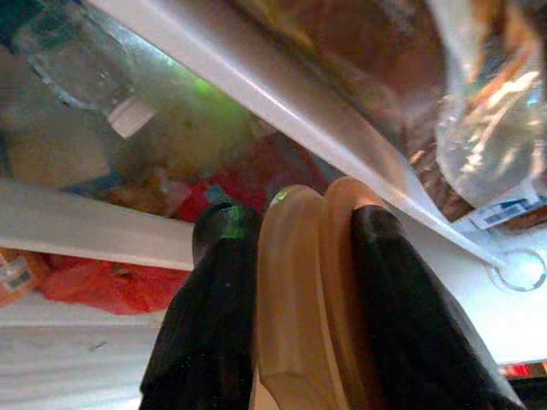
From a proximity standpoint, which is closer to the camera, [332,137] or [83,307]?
[332,137]

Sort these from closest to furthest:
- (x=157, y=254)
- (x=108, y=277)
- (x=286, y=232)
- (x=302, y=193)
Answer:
1. (x=286, y=232)
2. (x=302, y=193)
3. (x=157, y=254)
4. (x=108, y=277)

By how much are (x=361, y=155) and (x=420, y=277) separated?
0.088 meters

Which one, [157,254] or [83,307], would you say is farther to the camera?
[83,307]

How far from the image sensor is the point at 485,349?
58mm

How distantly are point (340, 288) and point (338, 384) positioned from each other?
0.017m

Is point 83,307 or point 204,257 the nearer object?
point 204,257

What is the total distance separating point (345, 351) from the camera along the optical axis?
63 millimetres

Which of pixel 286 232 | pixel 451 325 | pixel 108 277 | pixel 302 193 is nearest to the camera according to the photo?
pixel 451 325

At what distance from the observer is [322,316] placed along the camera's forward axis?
6.7 centimetres

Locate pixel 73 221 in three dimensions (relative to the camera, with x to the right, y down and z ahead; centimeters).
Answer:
(-11.3, 1.0, 19.3)

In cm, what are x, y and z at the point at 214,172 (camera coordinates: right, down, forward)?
(-7.0, -3.5, 38.8)

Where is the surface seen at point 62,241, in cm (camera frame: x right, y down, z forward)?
(-11.4, 2.0, 18.4)

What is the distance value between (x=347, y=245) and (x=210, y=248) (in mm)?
30

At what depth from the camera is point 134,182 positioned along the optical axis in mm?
331

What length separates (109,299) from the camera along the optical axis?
1.090ft

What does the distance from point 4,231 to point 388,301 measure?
7.24 inches

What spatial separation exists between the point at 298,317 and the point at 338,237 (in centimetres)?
2.0

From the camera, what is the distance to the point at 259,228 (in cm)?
8.5

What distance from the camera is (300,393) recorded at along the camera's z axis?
64mm

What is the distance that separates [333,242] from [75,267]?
0.311m

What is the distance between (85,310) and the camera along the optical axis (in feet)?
1.121

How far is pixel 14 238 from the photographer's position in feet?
0.552
